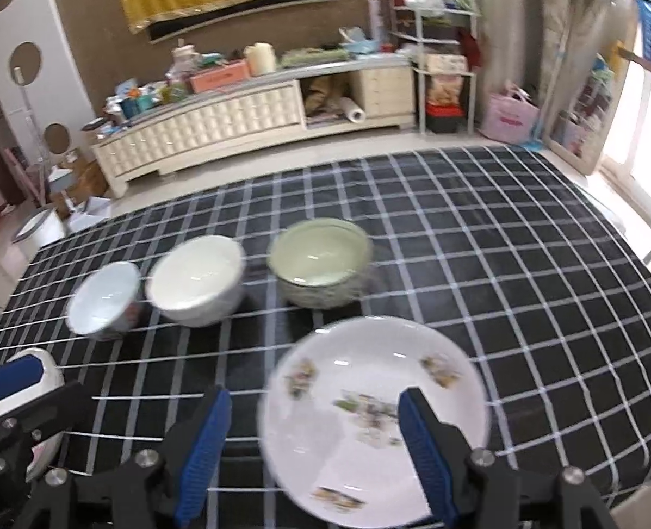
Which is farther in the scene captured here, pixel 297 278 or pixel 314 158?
pixel 314 158

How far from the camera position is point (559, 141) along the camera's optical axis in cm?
153.8

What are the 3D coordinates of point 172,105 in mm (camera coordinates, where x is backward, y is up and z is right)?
(-1400, 820, -745)

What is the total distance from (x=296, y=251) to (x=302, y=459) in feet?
0.72

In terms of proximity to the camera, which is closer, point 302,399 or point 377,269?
point 302,399

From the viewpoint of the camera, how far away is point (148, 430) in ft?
0.87

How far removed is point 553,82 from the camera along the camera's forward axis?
1312mm

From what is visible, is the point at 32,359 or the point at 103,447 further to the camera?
the point at 103,447

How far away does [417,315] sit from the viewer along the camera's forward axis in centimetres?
33.1

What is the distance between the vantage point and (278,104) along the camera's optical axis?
60.14 inches

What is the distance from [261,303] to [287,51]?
5.342ft

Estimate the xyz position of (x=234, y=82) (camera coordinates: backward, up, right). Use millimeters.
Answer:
(-1405, 897, -428)

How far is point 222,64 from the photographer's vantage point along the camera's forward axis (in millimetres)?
1351

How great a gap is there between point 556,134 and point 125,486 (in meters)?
2.23

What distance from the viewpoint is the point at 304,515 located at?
20.1 cm

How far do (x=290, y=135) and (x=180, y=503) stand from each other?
5.781ft

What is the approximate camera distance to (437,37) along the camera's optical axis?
1.29 m

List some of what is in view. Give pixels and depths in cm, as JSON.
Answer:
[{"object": "floral plate", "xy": [372, 419], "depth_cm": 25.0}]
